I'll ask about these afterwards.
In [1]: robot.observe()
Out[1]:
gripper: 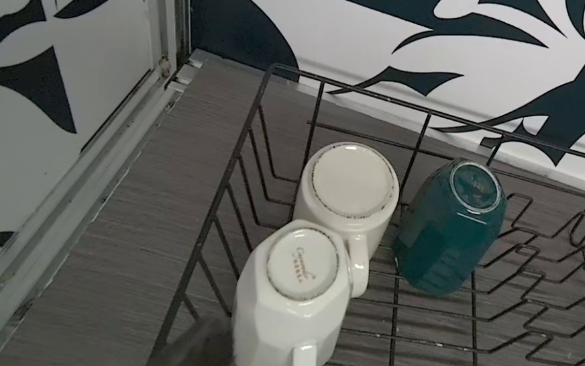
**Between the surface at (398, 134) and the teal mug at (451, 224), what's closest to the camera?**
the teal mug at (451, 224)

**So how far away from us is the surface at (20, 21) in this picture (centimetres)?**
roughly 40.5 centimeters

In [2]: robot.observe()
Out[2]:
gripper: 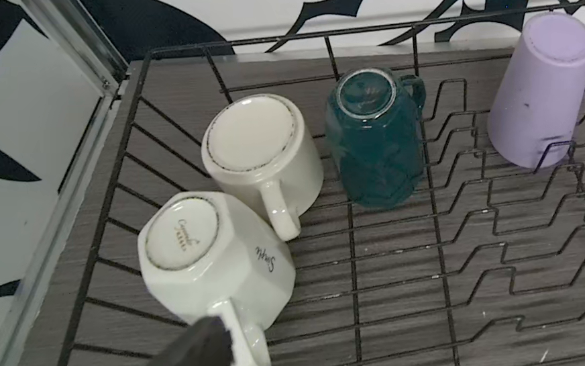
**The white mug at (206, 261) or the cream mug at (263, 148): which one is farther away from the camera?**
the cream mug

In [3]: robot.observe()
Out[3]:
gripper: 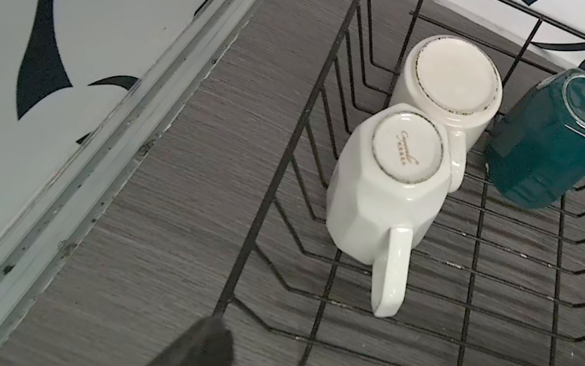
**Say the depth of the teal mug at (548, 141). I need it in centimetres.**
roughly 30.0 centimeters

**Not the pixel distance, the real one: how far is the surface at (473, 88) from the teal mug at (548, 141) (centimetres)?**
roughly 6.8 centimeters

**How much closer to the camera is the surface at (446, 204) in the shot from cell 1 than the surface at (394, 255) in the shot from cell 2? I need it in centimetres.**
6.2 centimeters

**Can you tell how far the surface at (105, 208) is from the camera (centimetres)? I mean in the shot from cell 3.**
roughly 42.0 centimeters

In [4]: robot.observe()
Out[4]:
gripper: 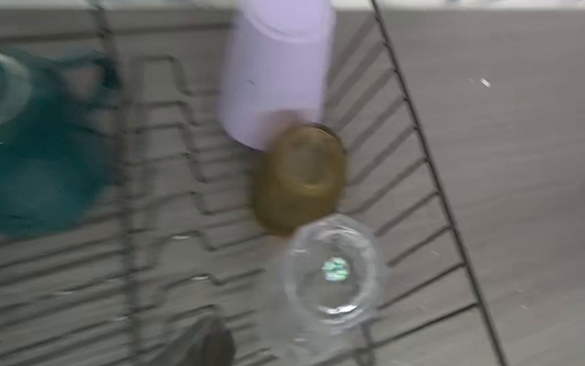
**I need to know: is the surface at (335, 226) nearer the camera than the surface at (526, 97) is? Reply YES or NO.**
YES

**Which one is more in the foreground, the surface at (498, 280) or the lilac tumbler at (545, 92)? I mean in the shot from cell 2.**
the lilac tumbler at (545, 92)

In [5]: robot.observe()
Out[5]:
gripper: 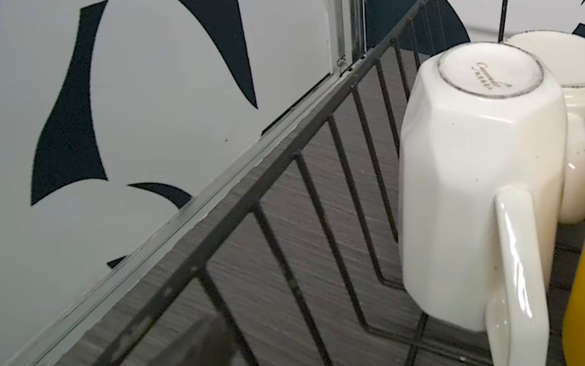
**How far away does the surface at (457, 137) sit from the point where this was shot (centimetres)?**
roughly 14.0 centimeters

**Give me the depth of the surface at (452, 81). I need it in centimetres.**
roughly 15.0 centimeters

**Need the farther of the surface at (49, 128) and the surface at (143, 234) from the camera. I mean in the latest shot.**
the surface at (143, 234)

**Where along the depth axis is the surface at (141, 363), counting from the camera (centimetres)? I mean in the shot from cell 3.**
roughly 35.3 centimeters

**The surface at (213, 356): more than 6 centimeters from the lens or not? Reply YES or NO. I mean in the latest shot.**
YES

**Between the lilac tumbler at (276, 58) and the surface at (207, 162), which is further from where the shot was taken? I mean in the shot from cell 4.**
the surface at (207, 162)

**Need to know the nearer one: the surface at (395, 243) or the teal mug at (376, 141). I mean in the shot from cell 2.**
the teal mug at (376, 141)

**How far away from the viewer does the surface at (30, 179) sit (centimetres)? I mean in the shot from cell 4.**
roughly 32.0 centimeters

